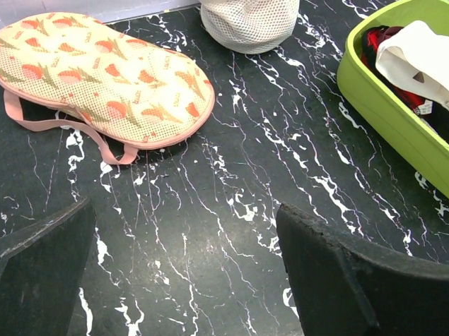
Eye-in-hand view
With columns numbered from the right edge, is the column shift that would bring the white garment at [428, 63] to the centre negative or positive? positive
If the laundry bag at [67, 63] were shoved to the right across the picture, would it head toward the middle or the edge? the middle
